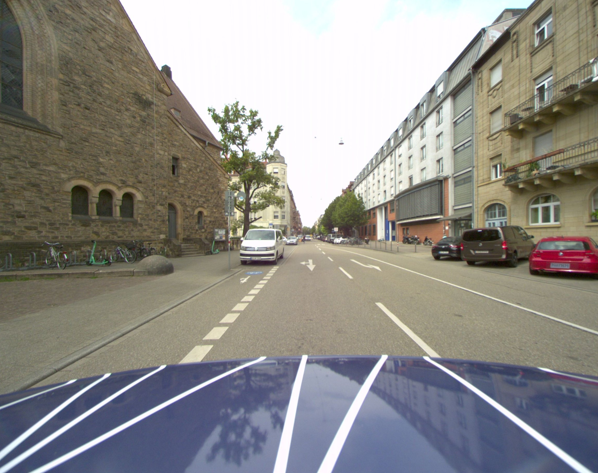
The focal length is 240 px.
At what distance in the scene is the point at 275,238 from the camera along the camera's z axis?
12743mm

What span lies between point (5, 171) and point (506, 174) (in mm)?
25845

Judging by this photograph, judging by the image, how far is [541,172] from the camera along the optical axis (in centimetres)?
1311

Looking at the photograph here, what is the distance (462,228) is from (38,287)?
27.6 meters

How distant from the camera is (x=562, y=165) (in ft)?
41.4

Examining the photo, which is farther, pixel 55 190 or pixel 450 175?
pixel 450 175

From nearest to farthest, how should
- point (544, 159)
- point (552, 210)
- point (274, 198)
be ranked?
1. point (544, 159)
2. point (552, 210)
3. point (274, 198)

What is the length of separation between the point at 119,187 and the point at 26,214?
378cm

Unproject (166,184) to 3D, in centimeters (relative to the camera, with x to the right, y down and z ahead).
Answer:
(-842, -333, 1529)

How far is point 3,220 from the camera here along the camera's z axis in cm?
945

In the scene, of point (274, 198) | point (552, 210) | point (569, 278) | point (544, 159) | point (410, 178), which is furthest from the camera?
point (274, 198)

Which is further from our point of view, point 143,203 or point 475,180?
point 475,180

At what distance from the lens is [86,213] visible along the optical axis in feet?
39.4

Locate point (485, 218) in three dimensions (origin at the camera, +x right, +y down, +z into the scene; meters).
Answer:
(15.40, -1.48, 19.04)

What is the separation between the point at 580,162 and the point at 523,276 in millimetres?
8287

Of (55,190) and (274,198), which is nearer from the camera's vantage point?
(55,190)

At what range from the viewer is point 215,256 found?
17.2 meters

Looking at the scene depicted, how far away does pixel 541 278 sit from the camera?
858 cm

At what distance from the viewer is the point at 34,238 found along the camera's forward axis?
10146 mm

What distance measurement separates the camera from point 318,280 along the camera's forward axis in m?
8.74

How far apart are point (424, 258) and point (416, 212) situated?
14.2 meters

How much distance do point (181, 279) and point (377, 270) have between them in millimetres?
8412

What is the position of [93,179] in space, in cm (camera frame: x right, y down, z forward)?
(-1014, -279, 1197)
